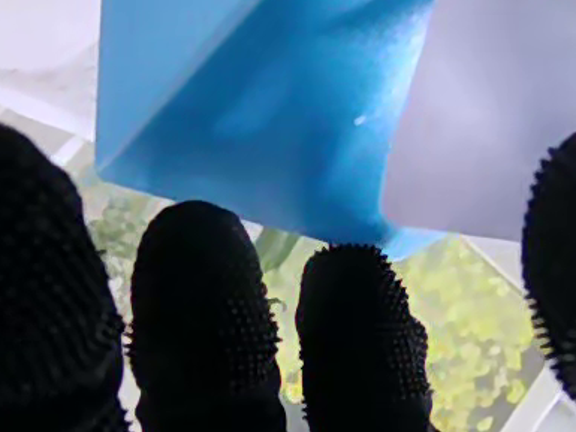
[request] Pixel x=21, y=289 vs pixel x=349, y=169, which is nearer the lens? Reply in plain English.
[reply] Depth-wise, of pixel x=21, y=289 and pixel x=349, y=169, the nearer is pixel x=21, y=289.
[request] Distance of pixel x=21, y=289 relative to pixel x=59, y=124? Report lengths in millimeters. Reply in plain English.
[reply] The distance from pixel x=59, y=124 to pixel x=21, y=289 is 356 mm.
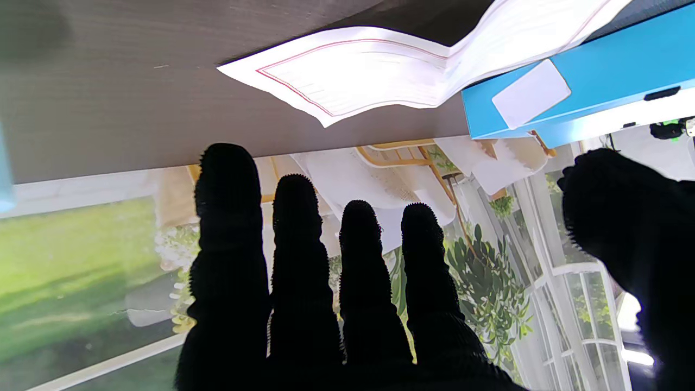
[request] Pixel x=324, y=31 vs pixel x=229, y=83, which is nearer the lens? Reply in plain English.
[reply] Depth-wise, of pixel x=324, y=31 and pixel x=229, y=83, the nearer is pixel x=324, y=31.
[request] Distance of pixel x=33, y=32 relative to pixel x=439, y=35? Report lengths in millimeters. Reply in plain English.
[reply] The distance from pixel x=439, y=35 to pixel x=33, y=32 is 193 mm.
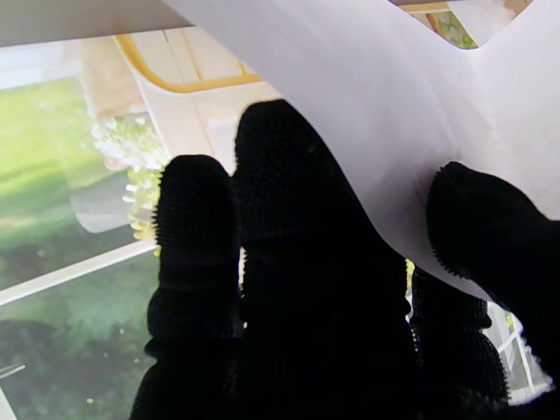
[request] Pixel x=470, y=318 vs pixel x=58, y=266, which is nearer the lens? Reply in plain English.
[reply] Depth-wise, of pixel x=470, y=318 and pixel x=58, y=266, the nearer is pixel x=470, y=318.
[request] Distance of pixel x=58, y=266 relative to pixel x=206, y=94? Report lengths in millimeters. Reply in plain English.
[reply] The distance from pixel x=206, y=94 to pixel x=58, y=266 is 233 mm.
